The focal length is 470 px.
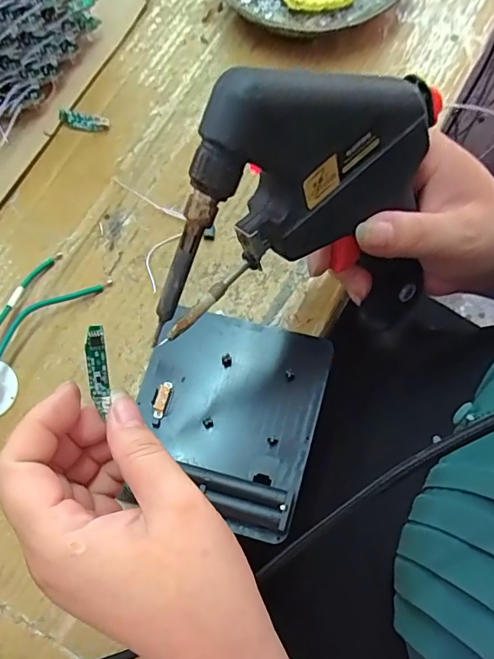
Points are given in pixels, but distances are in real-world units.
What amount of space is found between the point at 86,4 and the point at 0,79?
9.6 cm

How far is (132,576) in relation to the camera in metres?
0.13

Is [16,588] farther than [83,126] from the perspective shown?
No

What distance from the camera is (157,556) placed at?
139 mm

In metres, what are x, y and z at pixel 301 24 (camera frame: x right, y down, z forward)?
(0.034, -0.214, 0.458)

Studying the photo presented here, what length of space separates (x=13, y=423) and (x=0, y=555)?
8.6 centimetres

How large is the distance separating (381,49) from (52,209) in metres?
0.28

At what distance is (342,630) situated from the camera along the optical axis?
12.92 inches

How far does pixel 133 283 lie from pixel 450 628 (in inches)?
11.03

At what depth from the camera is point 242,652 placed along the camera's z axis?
13.4 centimetres

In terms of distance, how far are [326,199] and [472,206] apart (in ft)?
0.29

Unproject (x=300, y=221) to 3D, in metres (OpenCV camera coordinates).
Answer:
(0.020, -0.038, 0.232)

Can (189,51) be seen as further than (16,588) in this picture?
Yes

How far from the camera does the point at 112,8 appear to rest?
466mm

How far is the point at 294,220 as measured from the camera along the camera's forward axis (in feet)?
0.75

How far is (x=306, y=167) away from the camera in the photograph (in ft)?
0.72

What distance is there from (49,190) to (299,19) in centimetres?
23.6

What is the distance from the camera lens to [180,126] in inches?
16.35

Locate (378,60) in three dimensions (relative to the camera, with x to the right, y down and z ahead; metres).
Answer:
(0.093, -0.184, 0.451)

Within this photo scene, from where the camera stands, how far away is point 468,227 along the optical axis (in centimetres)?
26.9
